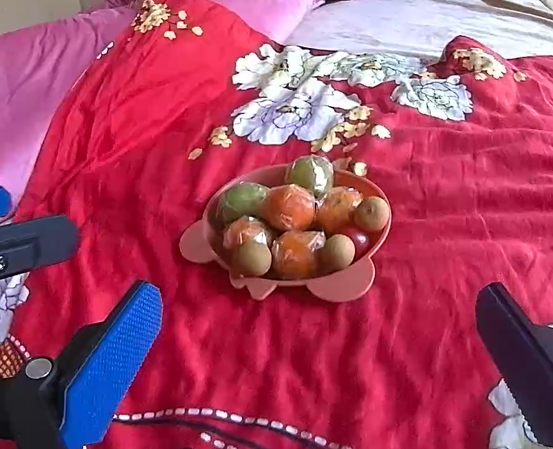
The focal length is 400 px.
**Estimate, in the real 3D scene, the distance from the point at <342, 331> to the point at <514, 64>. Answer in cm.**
54.0 centimetres

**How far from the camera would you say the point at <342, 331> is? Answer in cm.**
24.2 centimetres

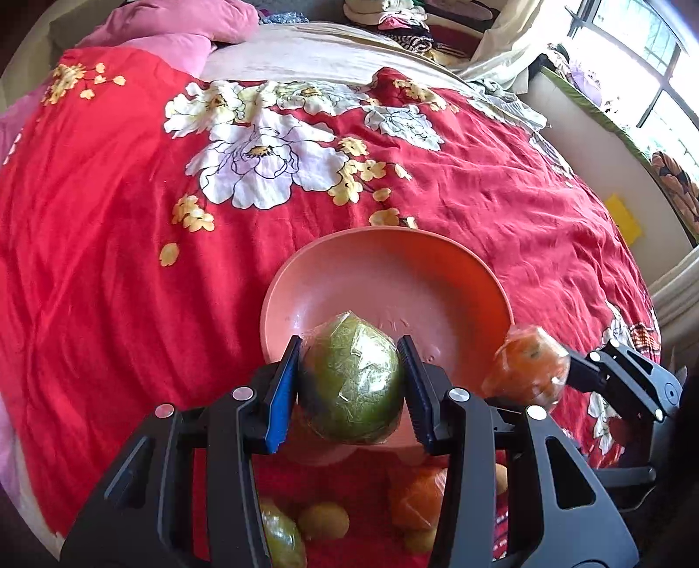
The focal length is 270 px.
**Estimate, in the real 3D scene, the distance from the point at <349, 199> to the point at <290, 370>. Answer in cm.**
14.7 centimetres

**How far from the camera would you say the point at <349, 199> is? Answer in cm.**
20.3 centimetres

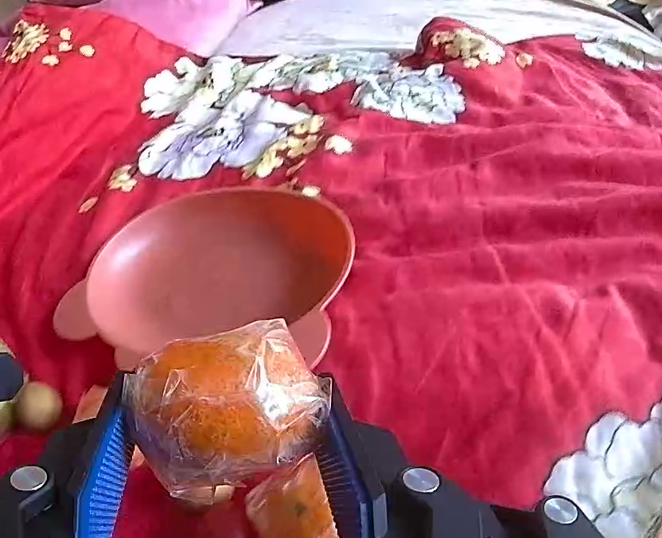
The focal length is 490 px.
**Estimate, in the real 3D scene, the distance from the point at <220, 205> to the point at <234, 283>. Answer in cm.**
6.0 centimetres

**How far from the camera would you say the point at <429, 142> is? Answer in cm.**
34.0 centimetres

